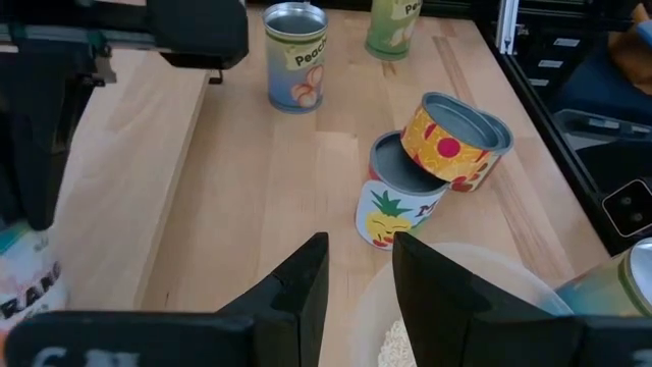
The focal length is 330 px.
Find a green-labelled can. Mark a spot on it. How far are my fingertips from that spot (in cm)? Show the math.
Where the fingertips would meet: pixel (359, 244), depth ≈ 11.0 cm
Green-labelled can: pixel (403, 15), depth ≈ 42.9 cm
Forward = object depth - fingertip depth = 42.9 - 11.0 = 31.9 cm
Right of the fingertips ≈ 8.8 cm
Down from the fingertips ≈ -24.3 cm
Distance = √(forward² + right² + down²) = √(31.9² + 8.8² + (-24.3)²) = 41.1 cm
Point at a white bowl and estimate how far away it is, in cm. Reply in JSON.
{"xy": [490, 265], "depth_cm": 24.4}
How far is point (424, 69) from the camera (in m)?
0.473
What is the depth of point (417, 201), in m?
0.233
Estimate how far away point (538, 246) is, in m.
0.309
